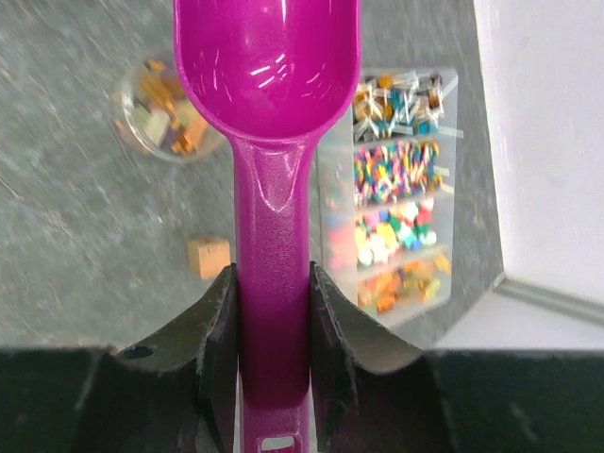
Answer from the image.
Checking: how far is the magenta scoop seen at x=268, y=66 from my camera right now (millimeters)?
Around 135mm
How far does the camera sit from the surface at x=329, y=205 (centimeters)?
Around 44.6cm
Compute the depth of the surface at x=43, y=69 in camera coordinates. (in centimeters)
Around 28.5cm
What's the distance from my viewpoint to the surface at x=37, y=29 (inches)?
Around 11.0in
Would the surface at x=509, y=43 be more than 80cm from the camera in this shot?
No
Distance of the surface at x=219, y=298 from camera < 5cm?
No
